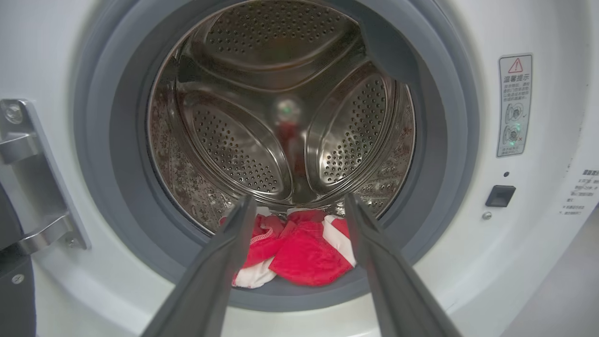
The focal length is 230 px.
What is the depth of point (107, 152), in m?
0.169
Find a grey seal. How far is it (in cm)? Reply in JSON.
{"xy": [126, 210], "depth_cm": 19.2}
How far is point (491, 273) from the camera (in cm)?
22.2
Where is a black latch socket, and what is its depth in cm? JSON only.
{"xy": [499, 196], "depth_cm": 19.7}
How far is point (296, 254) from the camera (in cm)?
28.0
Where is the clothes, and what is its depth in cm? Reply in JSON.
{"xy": [304, 252], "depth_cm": 28.1}
